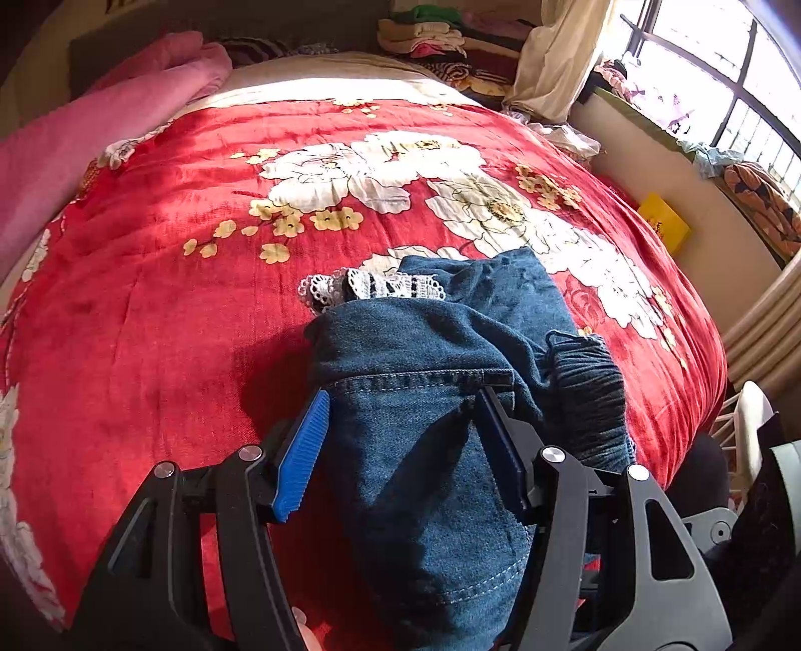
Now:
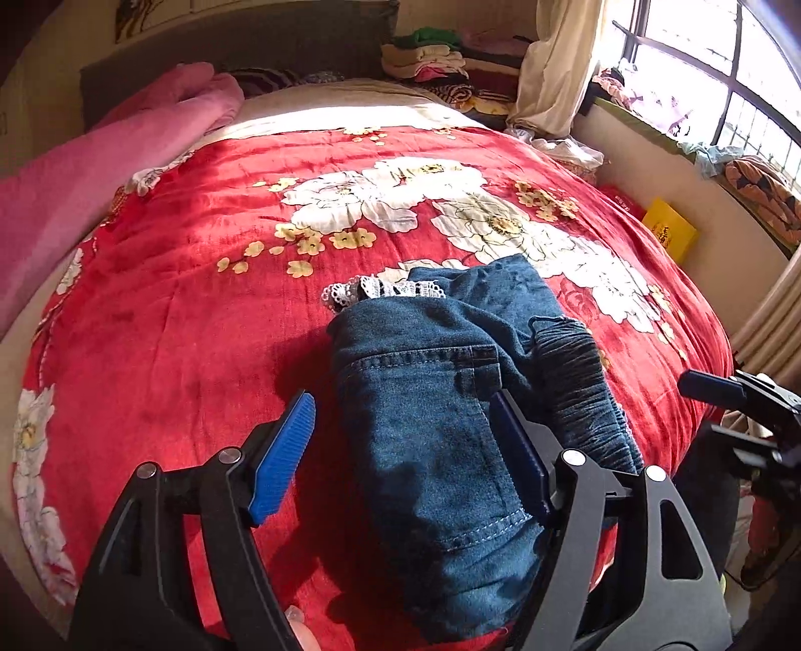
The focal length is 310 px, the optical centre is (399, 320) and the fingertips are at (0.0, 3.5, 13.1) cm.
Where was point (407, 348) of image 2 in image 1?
[405, 368]
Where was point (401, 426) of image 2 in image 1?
[396, 465]
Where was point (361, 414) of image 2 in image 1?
[347, 450]
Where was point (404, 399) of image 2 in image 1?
[401, 432]
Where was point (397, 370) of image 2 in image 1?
[393, 396]
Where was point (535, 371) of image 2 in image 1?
[553, 403]
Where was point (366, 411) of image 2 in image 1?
[353, 447]
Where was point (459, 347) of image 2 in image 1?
[469, 370]
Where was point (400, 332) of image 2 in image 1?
[396, 346]
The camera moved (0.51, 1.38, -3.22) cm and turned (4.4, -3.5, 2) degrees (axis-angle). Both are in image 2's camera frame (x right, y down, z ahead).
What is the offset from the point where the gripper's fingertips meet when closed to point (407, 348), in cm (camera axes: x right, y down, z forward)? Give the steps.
Match in image 1: (405, 368)
Lens distortion: small
Without the rotation = (405, 368) rotated by (-4.4, 3.5, -2) degrees = (426, 392)
Disparity in y = 392 - 348 = 44 px
Pixels from centre = 392 - 320 = 72 px
Depth = (focal length · move down - pixels from centre · move ahead) / disparity = (310 · 1.38 - 72 · (-3.22)) / 44 = (427.8 - (-231.84)) / 44 = 659.64 / 44 = 15.0 cm
Right of the camera = (x - centre x) · depth / focal length = (407 - 399) · 15.0 / 310 = 0.4 cm
Down from the camera = (y - centre y) · depth / focal length = (348 - 320) · 15.0 / 310 = 1.4 cm
Offset = (right, down, depth) - fingertips = (0.4, 1.4, 15.0) - (0.0, 3.5, 13.1) = (0.4, -2.1, 1.9) cm
Between the fingers? no
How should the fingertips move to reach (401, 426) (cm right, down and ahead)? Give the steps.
Match in image 1: (396, 465)
Lens distortion: small
Without the rotation = (396, 465) rotated by (-4.4, 3.5, -2) degrees = (421, 495)
Disparity in y = 495 - 426 = 69 px
Pixels from centre = 495 - 320 = 175 px
Depth = (focal length · move down - pixels from centre · move ahead) / disparity = (310 · 1.38 - 175 · (-3.22)) / 69 = (427.8 - (-563.5)) / 69 = 991.3 / 69 = 14.4 cm
Right of the camera ≈ 0.1 cm
Down from the camera ≈ 5.2 cm
Offset = (right, down, depth) - fingertips = (0.1, 5.2, 14.4) - (0.0, 3.5, 13.1) = (0.1, 1.7, 1.3) cm
Between the fingers? no
